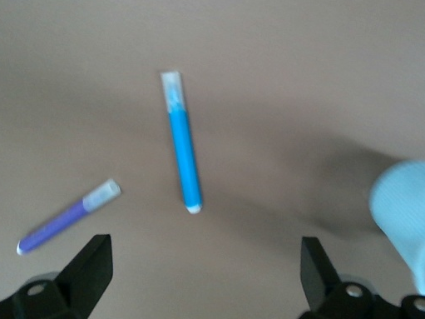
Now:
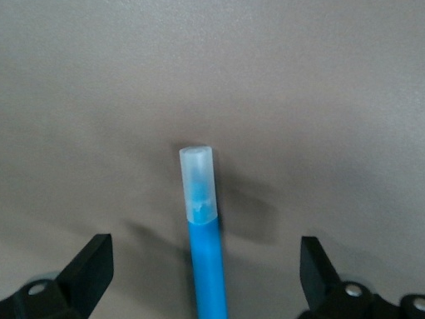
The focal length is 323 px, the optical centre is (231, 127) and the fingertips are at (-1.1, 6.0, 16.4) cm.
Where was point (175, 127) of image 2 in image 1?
[157, 55]
